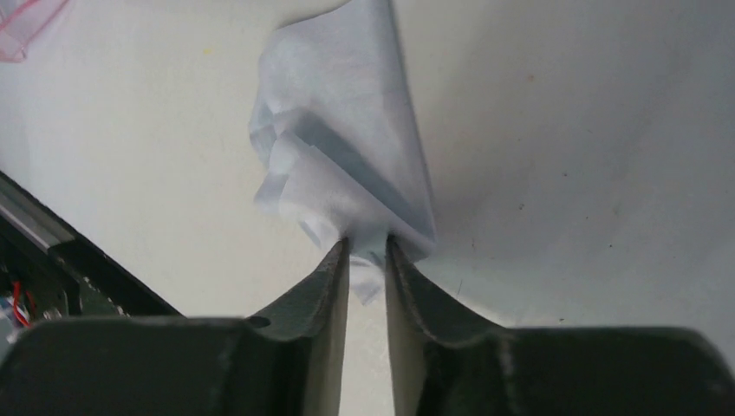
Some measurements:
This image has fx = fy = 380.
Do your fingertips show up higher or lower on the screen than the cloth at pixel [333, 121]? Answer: Lower.
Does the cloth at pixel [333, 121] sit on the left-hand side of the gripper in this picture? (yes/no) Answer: Yes.
